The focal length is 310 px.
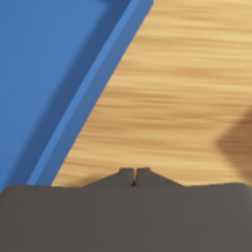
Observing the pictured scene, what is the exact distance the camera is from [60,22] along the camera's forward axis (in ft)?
0.585

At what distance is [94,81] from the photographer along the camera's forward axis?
151 mm

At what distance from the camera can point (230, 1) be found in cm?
16.9

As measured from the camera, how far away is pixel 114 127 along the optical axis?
16.9cm

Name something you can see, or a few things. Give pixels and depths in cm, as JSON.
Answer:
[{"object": "tray", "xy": [16, 78], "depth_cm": 17.8}]

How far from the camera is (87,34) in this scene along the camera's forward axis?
0.175 m

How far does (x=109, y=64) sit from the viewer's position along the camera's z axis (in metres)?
0.158
